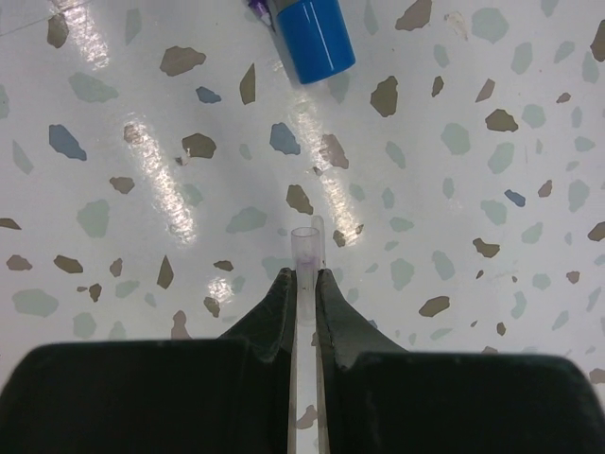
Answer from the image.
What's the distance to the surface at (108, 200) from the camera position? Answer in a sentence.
Measured from the camera, the surface at (108, 200) is 184 millimeters away.
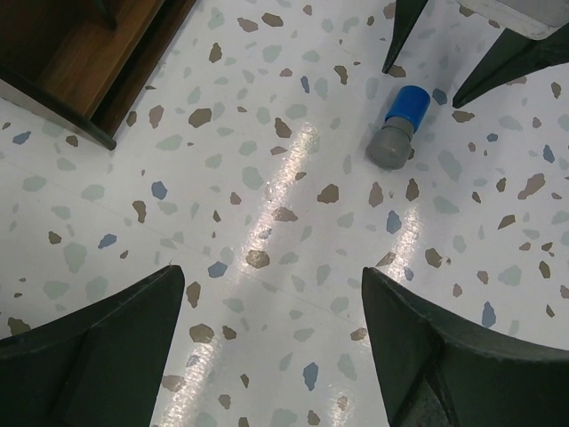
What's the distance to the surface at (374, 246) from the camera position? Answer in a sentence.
Measured from the camera, the surface at (374, 246) is 279 millimeters away.
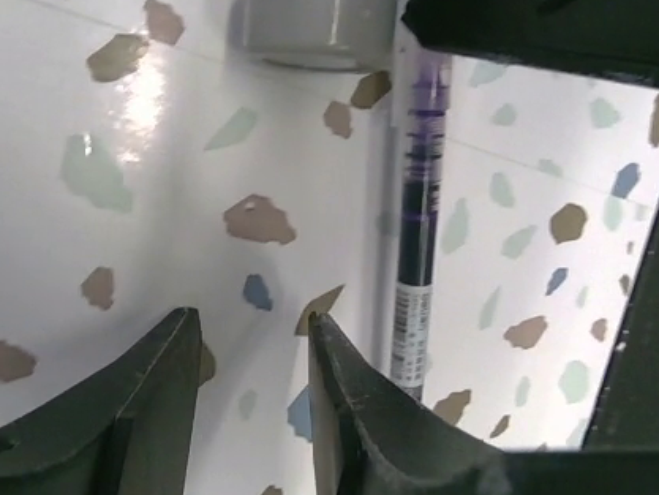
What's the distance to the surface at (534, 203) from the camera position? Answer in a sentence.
Measured from the camera, the surface at (534, 203) is 210 millimeters away.
